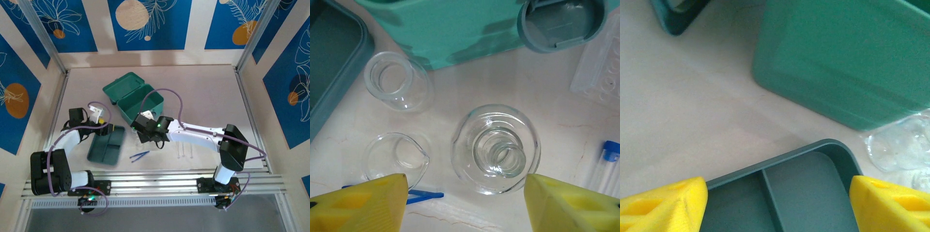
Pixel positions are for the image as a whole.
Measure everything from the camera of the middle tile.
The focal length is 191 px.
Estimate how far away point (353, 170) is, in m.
0.206
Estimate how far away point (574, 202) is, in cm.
7.1
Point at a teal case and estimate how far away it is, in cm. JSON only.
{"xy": [455, 29], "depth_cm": 12.1}
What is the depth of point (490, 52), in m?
0.196
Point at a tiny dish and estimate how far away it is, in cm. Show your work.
Pixel: (394, 159)
Endpoints: (364, 152), (427, 166)
Size in the image = sqrt((427 - 364)^2 + (166 - 152)^2) = 65 px
Actual size ≈ 7.2 cm
Depth = focal length * actual size / size in the image = 191 * 7.2 / 65 = 21.2 cm
